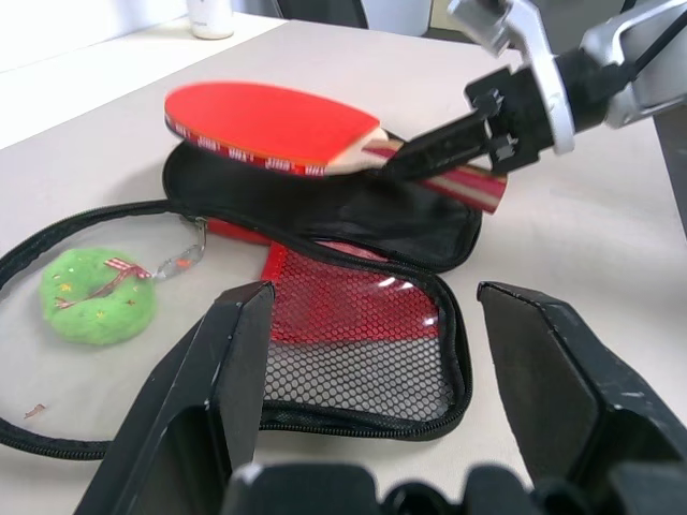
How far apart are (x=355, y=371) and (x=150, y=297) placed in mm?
127

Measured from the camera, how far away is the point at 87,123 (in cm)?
42.8

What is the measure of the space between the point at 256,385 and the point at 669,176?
0.443 metres

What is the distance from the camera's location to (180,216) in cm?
30.8

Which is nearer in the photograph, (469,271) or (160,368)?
(160,368)

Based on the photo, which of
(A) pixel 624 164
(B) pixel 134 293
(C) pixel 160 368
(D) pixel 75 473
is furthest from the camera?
(A) pixel 624 164

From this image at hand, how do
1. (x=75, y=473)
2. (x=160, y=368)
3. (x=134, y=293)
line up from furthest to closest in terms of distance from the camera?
(x=134, y=293) > (x=75, y=473) > (x=160, y=368)

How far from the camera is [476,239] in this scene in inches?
11.80

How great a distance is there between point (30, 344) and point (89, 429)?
67 mm

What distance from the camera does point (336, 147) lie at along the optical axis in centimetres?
29.9

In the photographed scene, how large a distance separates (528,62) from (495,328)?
19.8 centimetres

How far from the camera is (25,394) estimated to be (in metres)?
0.205

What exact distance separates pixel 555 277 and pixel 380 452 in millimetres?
169

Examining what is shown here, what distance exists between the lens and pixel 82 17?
0.629 m

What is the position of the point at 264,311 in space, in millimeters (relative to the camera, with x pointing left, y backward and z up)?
(17, -91, -11)

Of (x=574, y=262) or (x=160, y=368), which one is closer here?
(x=160, y=368)

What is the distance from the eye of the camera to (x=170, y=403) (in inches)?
2.39

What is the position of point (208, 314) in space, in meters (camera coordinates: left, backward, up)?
(0.024, -0.075, -0.010)

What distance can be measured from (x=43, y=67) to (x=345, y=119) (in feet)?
1.615

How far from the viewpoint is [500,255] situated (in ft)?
0.953

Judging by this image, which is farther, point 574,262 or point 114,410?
point 574,262

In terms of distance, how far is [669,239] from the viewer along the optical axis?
0.304 meters

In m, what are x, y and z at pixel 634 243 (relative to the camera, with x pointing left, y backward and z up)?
(-0.210, -0.302, 0.012)
